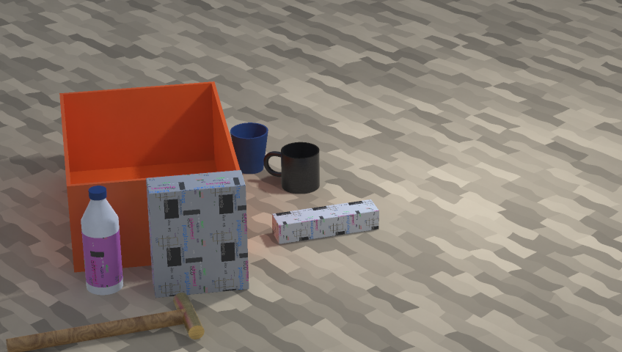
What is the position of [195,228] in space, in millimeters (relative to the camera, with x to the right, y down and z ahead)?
(-194, 88, 2754)

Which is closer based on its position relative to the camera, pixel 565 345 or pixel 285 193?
pixel 565 345

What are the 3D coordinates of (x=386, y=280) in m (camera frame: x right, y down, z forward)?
(0.132, 0.181, 2.846)

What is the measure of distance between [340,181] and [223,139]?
272 mm

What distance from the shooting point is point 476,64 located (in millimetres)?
3696

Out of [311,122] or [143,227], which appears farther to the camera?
[311,122]

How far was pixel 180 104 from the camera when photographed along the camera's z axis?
10.512 ft

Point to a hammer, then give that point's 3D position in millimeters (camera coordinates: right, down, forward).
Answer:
[114, 328], at (-320, 249, 2680)

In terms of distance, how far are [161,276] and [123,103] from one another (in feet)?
1.698

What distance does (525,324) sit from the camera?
2714mm

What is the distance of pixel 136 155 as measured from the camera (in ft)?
10.621

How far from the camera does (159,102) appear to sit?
3.194m

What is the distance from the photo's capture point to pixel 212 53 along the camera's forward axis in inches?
148.44

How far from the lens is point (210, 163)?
3257mm

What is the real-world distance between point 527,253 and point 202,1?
1443 millimetres

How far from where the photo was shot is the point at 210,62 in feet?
12.218

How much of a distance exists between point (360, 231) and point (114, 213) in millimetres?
481

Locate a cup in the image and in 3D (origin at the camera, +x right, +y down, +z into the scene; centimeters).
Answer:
[249, 146], at (-11.9, -5.8, 318.1)

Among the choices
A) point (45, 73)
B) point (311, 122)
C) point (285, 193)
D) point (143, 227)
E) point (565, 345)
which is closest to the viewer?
point (565, 345)
